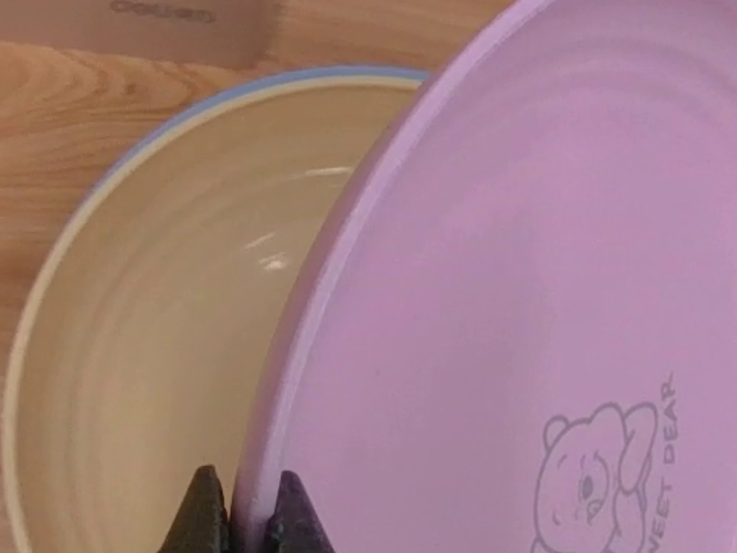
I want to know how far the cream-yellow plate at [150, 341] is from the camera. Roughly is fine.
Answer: Around 28 cm.
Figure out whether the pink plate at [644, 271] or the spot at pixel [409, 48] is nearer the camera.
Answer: The pink plate at [644, 271].
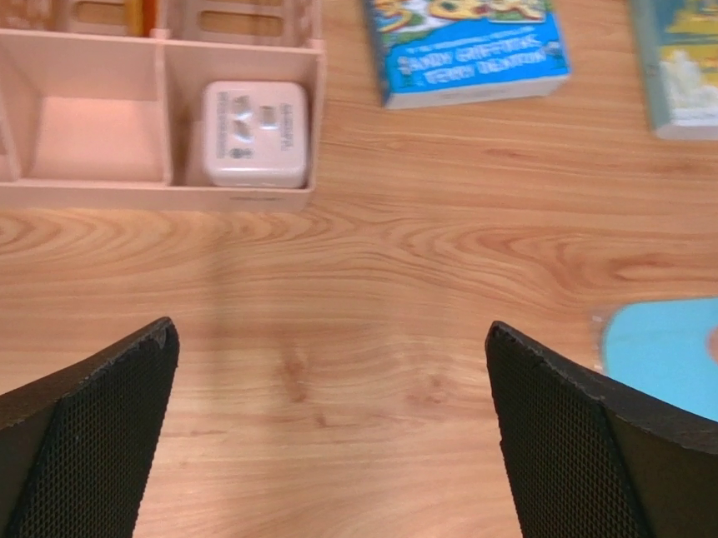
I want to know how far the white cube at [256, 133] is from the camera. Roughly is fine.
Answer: Around 29 cm.
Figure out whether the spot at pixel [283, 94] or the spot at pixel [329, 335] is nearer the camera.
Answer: The spot at pixel [283, 94].
